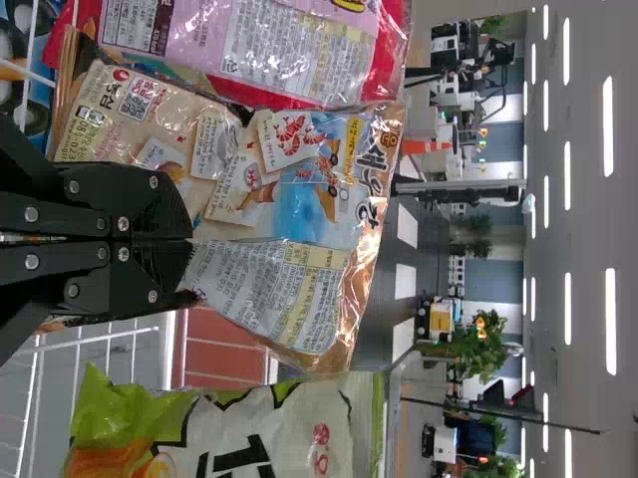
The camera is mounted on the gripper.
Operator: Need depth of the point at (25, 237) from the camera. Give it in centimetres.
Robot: The point at (25, 237) sits about 10 centimetres away.
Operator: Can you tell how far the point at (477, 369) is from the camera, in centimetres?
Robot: 592 centimetres.
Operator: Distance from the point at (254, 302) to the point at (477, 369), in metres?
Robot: That's roughly 6.53 metres.
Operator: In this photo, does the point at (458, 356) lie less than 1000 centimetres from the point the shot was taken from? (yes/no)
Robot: Yes
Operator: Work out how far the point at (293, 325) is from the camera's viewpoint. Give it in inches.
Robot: 7 inches from the camera.
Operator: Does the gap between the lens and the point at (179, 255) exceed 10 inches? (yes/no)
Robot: No
